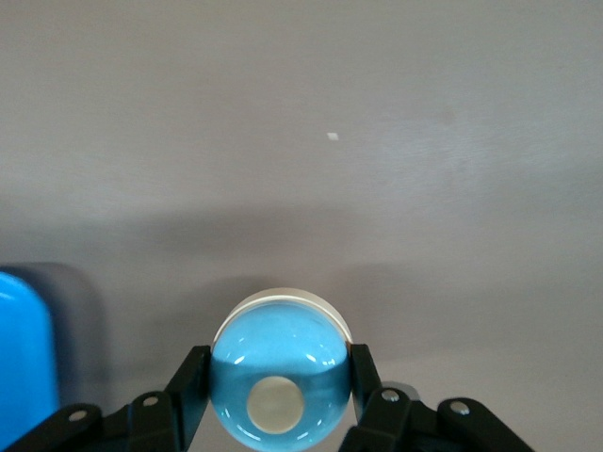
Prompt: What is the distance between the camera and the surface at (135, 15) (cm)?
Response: 22.9 centimetres

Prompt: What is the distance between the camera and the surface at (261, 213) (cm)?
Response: 23.5 centimetres

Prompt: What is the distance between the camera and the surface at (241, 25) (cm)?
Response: 22.6 centimetres

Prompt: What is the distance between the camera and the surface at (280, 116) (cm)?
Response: 22.9 centimetres

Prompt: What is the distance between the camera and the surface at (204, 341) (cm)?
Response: 24.4 centimetres

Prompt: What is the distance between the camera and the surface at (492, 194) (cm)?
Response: 22.6 centimetres

